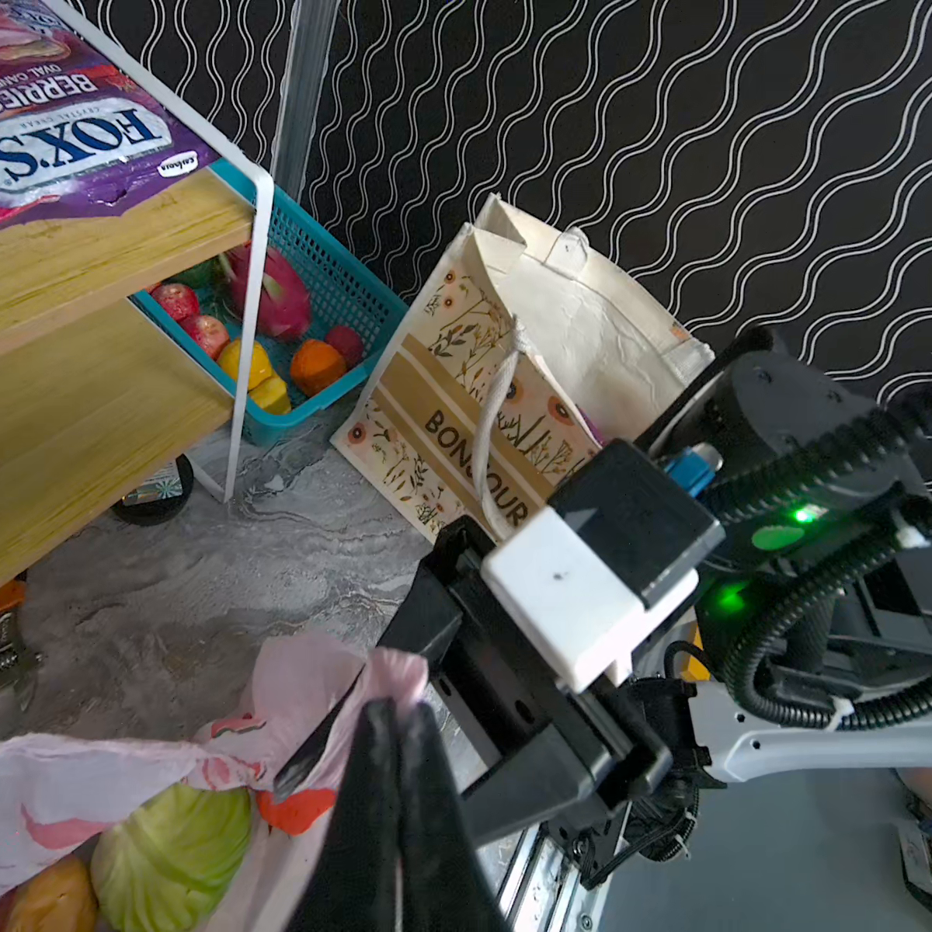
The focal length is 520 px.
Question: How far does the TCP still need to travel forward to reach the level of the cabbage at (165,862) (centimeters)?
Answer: The cabbage at (165,862) is 12.3 cm ahead.

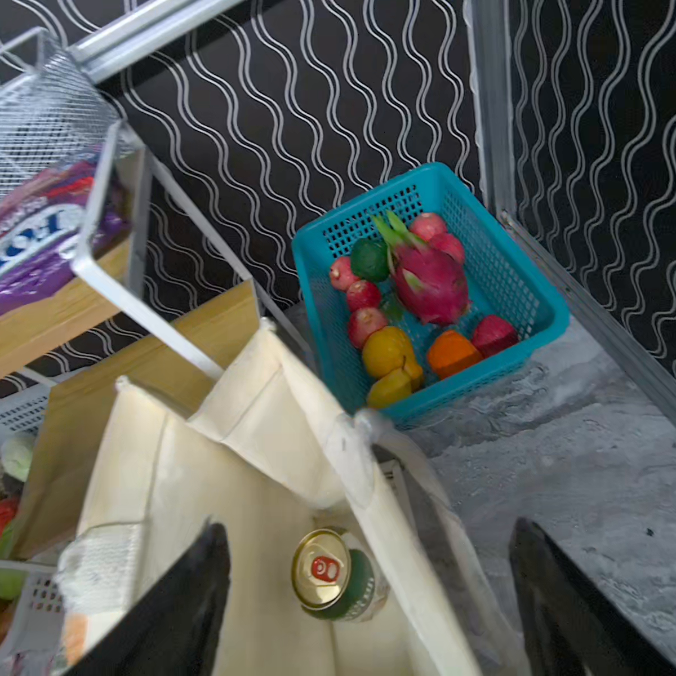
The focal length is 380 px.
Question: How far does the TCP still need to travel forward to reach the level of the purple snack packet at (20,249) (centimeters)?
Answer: The purple snack packet at (20,249) is 16.7 cm ahead.

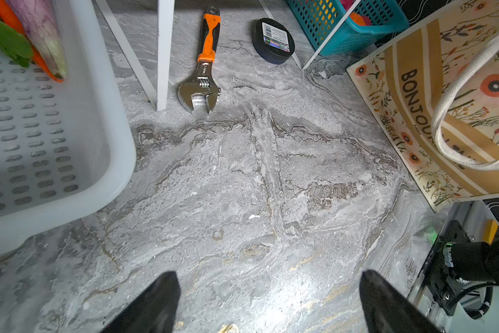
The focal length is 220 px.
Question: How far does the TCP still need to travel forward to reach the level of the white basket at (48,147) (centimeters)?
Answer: The white basket at (48,147) is 13.1 cm ahead.

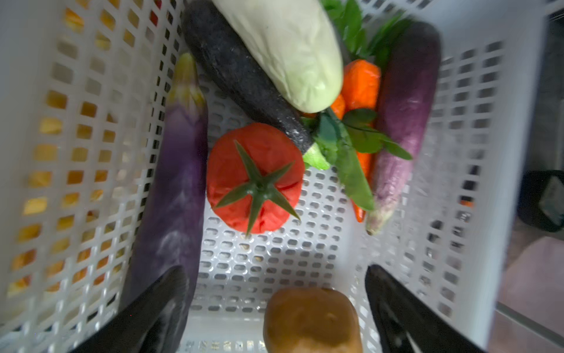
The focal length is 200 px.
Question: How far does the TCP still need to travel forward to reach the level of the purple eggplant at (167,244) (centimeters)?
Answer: The purple eggplant at (167,244) is 3.4 cm ahead.

